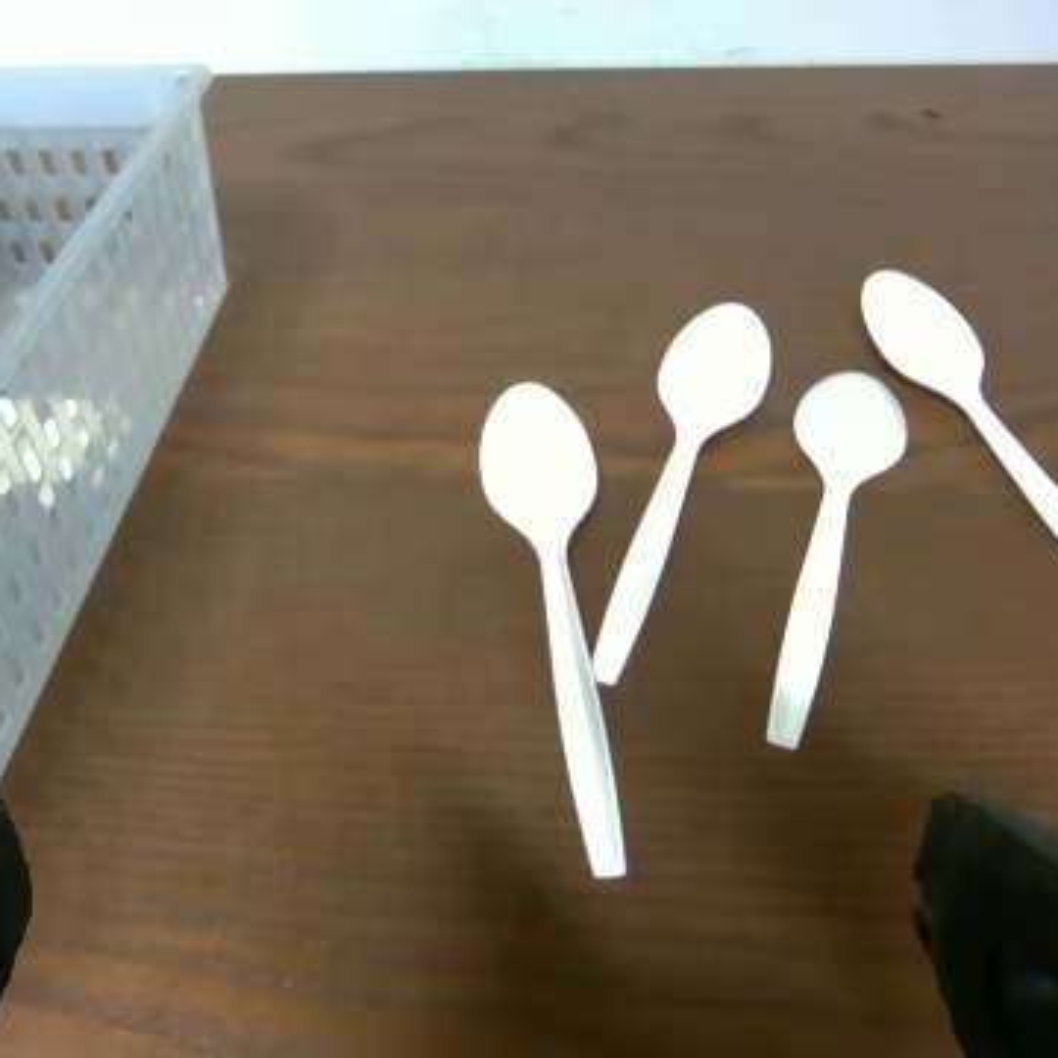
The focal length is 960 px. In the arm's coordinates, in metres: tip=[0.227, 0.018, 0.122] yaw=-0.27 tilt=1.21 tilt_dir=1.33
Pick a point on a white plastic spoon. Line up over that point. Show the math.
White plastic spoon: at (536, 445)
Going straight down, the gripper lands: below the picture
Offset right in the picture ≈ 0.018 m
Offset up in the picture ≈ 0.212 m
Picture right, in the arm's axes = (cos(yaw), sin(yaw)) = (cos(-0.27), sin(-0.27)) = (0.964, -0.267)
Picture up, in the arm's axes = (-sin(yaw), cos(yaw)) = (0.267, 0.964)
Move = offset right × picture right + offset up × picture up = 0.018 × (0.964, -0.267) + 0.212 × (0.267, 0.964) = (0.074, 0.200) m
Goal = tip + move = (0.227, 0.018) + (0.074, 0.200) = (0.301, 0.218) m
Length of the move = √(0.074² + 0.200²) = 0.213 m
Lined up before the move (within 0.02 m)? 0.213 ≥ 0.02, so no
